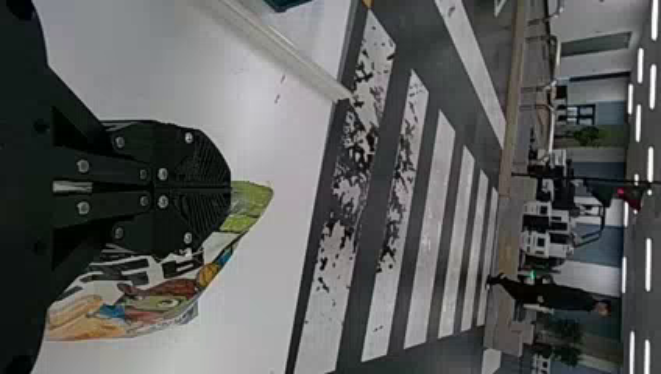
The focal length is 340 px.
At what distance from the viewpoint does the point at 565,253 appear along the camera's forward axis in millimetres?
8261

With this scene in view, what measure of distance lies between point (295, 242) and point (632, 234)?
12689mm

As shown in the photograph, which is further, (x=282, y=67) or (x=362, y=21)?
(x=362, y=21)

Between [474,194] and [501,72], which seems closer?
[474,194]

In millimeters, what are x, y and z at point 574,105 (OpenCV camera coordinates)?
(8951, -3021, 12591)

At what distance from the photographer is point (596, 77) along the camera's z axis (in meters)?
12.520

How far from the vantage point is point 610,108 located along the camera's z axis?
11926mm

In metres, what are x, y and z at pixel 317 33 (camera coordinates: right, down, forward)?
(-0.034, -0.281, 0.624)

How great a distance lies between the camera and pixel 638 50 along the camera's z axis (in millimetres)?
11250

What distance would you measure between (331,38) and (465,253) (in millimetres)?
4196

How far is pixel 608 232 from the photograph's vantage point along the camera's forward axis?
11023 millimetres

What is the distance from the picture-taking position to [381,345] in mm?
2548

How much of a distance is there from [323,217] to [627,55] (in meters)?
14.868

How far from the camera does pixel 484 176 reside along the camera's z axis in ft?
16.299

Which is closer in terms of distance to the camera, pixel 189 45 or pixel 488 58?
pixel 189 45

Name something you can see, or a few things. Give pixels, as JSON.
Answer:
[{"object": "green snack bag", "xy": [164, 304]}]

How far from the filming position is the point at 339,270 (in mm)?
2042

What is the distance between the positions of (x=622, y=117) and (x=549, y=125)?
5463 mm
